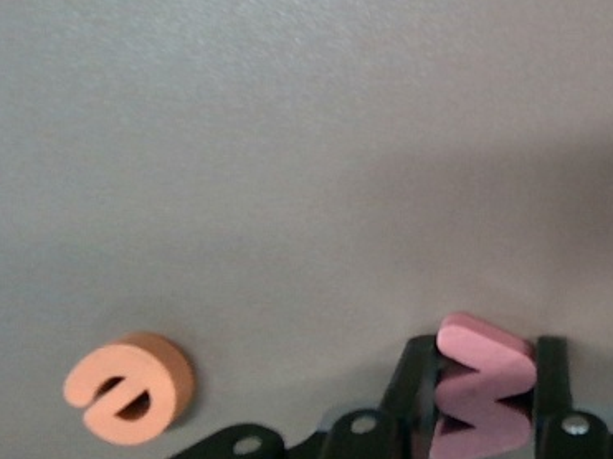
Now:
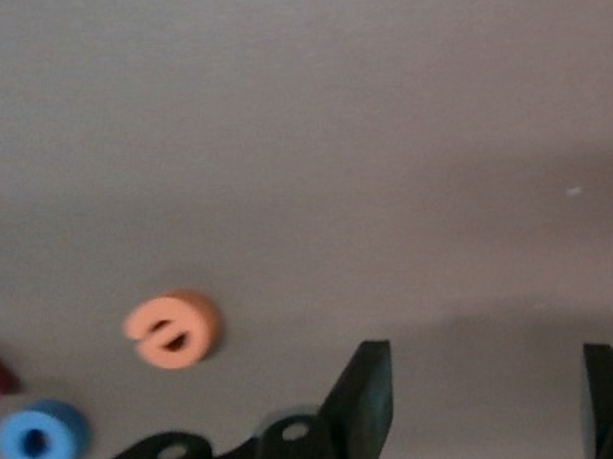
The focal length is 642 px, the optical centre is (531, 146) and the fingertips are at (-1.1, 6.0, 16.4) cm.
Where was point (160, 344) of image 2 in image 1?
[113, 411]
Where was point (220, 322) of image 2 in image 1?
[193, 377]
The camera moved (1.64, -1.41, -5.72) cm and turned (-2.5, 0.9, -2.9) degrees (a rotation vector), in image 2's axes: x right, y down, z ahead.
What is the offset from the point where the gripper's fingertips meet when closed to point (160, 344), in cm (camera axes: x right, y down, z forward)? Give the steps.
Match in image 1: (113, 411)
Lens distortion: small
With the camera's turn undone = (113, 411) rotated by (2.5, -0.9, 2.9) degrees = (93, 360)
Disparity in x = 93 − 160 = -67 px
Pixels from centre = 93 − 531 = -438 px
Depth = (focal length × move right − pixels from centre × move ahead) / disparity = (642 × 1.64 − (-438) × (-5.72)) / (-67) = (1052.88 − 2505.36) / (-67) = -1452.48 / (-67) = 21.7 cm
Right of the camera = (x − centre x) × depth / focal length = (160 − 531) × 21.7 / 642 = -12.5 cm
Down from the camera = (y − centre y) × depth / focal length = (344 − 146) × 21.7 / 642 = 6.7 cm
From the fingertips = (right, down, depth) − fingertips = (-12.5, 6.7, 21.7) − (-1.1, 6.0, 16.4) = (-11.4, 0.7, 5.3) cm
Between the fingers? no
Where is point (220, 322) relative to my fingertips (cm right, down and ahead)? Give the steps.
Match in image 1: (193, 377)
Lens distortion: small
With the camera's turn undone = (193, 377) rotated by (2.5, -0.9, 2.9) degrees = (174, 330)
Disparity in x = 174 − 220 = -46 px
Pixels from centre = 174 − 531 = -357 px
Depth = (focal length × move right − pixels from centre × move ahead) / disparity = (642 × 1.64 − (-357) × (-5.72)) / (-46) = (1052.88 − 2042.04) / (-46) = -989.16 / (-46) = 21.5 cm
Right of the camera = (x − centre x) × depth / focal length = (220 − 531) × 21.5 / 642 = -10.4 cm
Down from the camera = (y − centre y) × depth / focal length = (322 − 146) × 21.5 / 642 = 5.9 cm
From the fingertips = (right, down, depth) − fingertips = (-10.4, 5.9, 21.5) − (-1.1, 6.0, 16.4) = (-9.3, -0.1, 5.1) cm
Between the fingers? no
